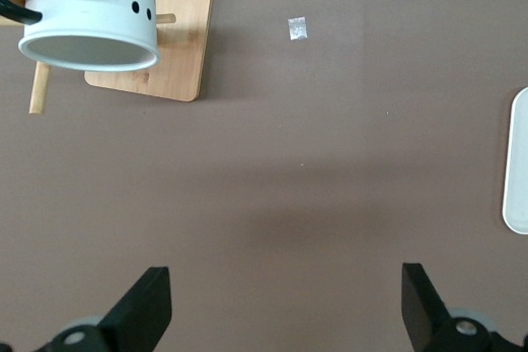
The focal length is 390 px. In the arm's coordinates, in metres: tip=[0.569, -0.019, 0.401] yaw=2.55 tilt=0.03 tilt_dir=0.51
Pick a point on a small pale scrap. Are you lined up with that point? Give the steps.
Small pale scrap: pixel (298, 27)
Spot straight below the gripper: (310, 136)
Gap right in the picture ≈ -0.014 m
Gap up in the picture ≈ 0.156 m
Picture right, in the arm's axes = (cos(yaw), sin(yaw)) = (cos(2.55), sin(2.55)) = (-0.830, 0.558)
Picture up, in the arm's axes = (-sin(yaw), cos(yaw)) = (-0.558, -0.830)
Move = gap right · picture right + gap up · picture up = -0.014 · (-0.830, 0.558) + 0.156 · (-0.558, -0.830) = (-0.075, -0.137) m
Target = tip + move = (0.569, -0.019) + (-0.075, -0.137) = (0.494, -0.156) m
Distance to move = √((-0.075)² + (-0.137)²) = 0.156 m
Lined up (within 0.02 m)? 0.156 ≥ 0.02, so no
